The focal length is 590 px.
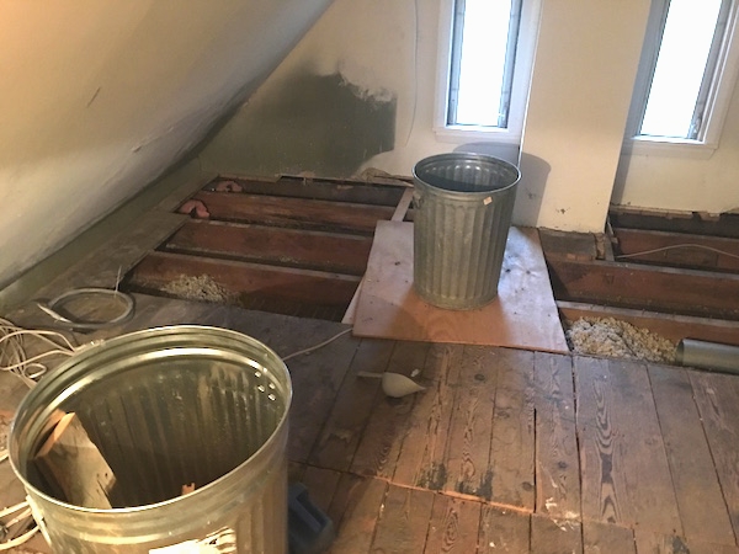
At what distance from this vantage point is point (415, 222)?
229 cm

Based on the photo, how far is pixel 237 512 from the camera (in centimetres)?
97

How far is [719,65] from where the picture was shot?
2.83 m

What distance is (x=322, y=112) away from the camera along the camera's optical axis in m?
3.36

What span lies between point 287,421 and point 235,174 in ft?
9.20

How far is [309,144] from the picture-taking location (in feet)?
11.3

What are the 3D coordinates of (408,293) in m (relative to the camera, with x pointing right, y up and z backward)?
(0.16, -0.07, -2.43)

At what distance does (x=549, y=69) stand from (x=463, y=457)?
1735 millimetres

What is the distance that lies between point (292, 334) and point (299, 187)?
1.44m

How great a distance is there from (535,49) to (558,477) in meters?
1.80

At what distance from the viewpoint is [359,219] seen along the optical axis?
312 cm

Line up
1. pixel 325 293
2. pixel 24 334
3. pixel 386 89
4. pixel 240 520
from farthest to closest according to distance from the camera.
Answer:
pixel 386 89 > pixel 325 293 > pixel 24 334 > pixel 240 520

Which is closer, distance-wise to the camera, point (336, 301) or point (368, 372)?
point (368, 372)

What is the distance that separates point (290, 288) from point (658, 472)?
64.1 inches

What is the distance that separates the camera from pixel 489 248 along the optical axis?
7.30ft

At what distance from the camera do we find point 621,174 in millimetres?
3111

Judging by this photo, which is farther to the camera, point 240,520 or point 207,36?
point 207,36

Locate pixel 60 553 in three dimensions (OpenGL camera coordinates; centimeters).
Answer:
(-52, -47, -101)

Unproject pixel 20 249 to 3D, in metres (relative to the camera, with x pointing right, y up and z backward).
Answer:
(-1.24, 0.10, -2.11)

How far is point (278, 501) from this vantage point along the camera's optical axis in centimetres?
110

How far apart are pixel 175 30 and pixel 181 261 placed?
53.1 inches

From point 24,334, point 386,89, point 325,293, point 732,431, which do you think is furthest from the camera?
point 386,89

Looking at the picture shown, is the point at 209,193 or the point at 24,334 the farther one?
the point at 209,193
